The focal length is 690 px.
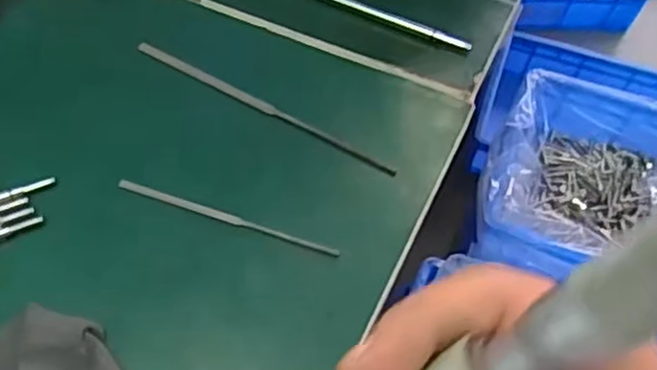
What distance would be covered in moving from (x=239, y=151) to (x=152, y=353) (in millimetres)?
131

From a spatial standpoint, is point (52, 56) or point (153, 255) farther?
point (52, 56)

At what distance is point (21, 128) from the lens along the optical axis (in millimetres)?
421

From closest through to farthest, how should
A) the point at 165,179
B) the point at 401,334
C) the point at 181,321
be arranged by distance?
the point at 401,334, the point at 181,321, the point at 165,179

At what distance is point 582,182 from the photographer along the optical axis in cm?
102.0

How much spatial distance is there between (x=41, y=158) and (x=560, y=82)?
79.5 centimetres

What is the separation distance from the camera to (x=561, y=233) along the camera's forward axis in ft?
3.18

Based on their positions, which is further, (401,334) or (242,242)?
(242,242)

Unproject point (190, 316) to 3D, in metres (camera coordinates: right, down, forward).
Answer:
(-0.076, 0.072, 0.371)

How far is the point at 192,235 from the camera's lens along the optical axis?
391 mm

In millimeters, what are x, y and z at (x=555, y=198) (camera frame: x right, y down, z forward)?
(313, 19, 1006)

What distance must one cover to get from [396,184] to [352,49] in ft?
0.39

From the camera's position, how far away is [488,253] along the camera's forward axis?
90.1 centimetres

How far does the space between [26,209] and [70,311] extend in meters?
0.07

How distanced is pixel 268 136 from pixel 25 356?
0.624ft

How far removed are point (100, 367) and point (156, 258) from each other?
71 millimetres

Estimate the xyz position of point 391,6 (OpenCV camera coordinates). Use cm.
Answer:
(4.4, -13.0, 50.4)

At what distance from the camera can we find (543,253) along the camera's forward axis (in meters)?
0.88

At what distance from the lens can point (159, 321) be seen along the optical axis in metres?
0.37

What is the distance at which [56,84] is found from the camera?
44.7 centimetres

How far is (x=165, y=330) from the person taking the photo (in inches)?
14.47

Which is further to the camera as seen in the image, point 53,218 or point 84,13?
point 84,13

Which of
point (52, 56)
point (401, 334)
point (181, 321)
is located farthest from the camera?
point (52, 56)
